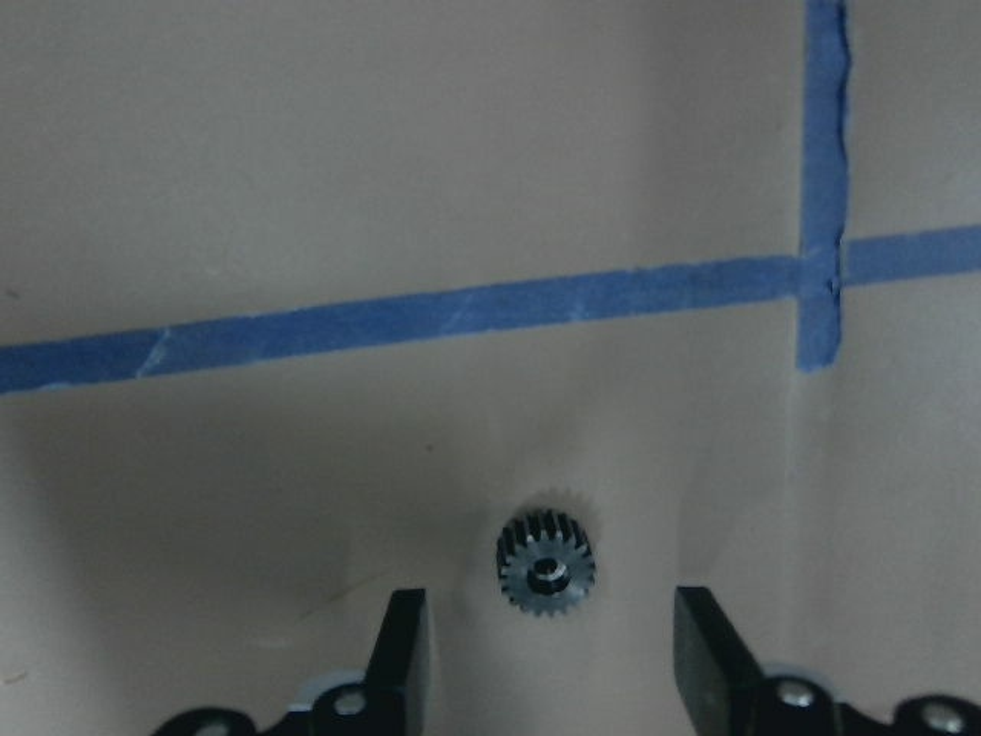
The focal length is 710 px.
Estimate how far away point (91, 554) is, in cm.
15.8
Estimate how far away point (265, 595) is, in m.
0.16
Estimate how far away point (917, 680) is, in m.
0.18
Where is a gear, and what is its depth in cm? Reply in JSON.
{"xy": [546, 568], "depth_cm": 15.9}
